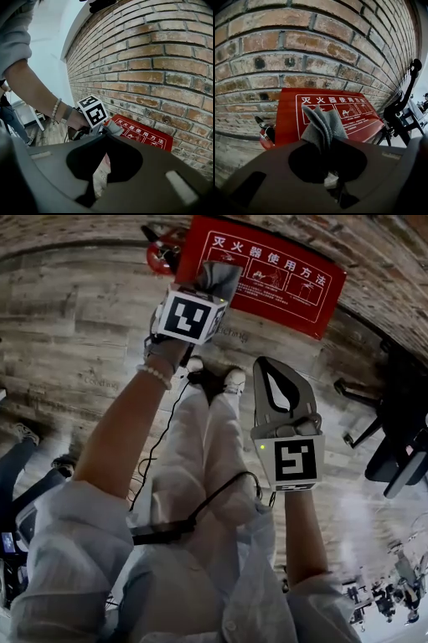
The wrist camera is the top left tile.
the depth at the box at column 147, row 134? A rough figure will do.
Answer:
26 cm
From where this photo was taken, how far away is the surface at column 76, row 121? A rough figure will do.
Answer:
18 cm
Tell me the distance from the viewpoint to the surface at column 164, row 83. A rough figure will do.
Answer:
19 cm
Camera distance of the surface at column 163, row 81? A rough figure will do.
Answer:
19 cm
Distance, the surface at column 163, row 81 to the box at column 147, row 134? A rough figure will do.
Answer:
25 cm
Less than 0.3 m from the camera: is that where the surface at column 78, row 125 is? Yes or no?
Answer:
Yes
